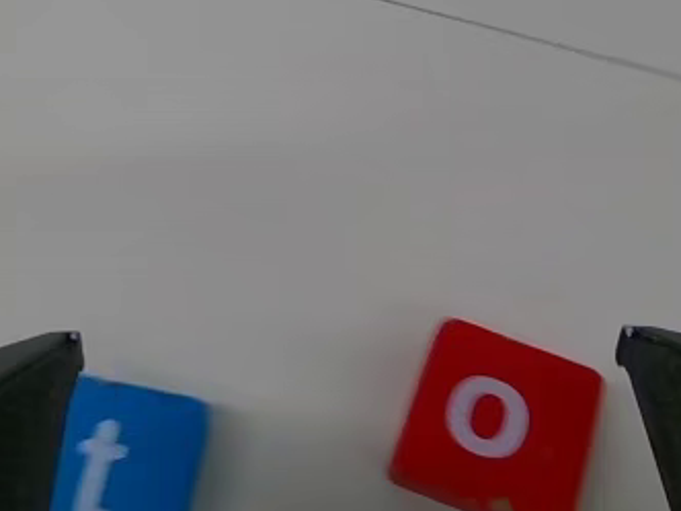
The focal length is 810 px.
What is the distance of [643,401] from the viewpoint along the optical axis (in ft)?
0.34

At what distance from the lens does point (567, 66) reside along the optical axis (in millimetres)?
214

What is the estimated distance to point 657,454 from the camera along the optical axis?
0.329 ft

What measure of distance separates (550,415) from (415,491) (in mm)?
28

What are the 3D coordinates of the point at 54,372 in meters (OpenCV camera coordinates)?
(-0.033, 0.014, 0.091)

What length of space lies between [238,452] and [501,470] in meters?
0.05

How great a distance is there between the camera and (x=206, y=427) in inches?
5.51

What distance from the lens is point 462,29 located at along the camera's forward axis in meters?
0.21

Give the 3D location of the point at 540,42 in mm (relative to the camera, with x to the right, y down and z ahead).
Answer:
(52, -56, 217)

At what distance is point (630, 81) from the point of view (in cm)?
21.5

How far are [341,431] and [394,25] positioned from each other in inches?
4.37

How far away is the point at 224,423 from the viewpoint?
15.3 cm

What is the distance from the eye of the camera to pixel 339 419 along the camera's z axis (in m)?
0.16

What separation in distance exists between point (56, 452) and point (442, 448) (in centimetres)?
7.3

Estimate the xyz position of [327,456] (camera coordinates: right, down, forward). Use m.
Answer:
(-0.003, 0.038, 0.153)

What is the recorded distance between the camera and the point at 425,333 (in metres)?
0.17
